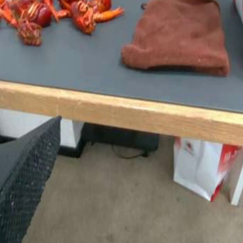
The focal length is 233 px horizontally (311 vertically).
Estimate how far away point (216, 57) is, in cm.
27.4
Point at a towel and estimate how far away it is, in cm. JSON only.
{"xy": [179, 37], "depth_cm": 30.6}
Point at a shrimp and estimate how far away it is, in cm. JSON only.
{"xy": [41, 9], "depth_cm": 37.4}
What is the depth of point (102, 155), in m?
1.345
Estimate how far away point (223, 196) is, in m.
1.173
